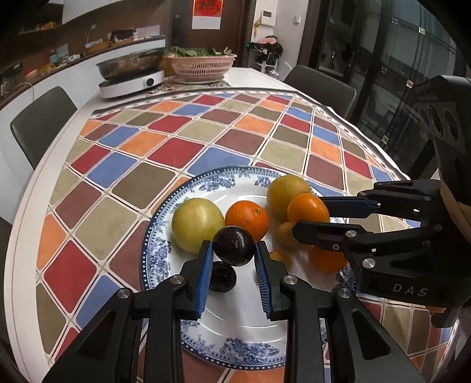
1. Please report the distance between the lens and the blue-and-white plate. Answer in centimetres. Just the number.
14.9
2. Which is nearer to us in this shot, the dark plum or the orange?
dark plum
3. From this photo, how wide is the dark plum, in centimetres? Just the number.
2.8
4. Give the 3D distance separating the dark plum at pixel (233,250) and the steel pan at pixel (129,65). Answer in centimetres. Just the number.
60.5
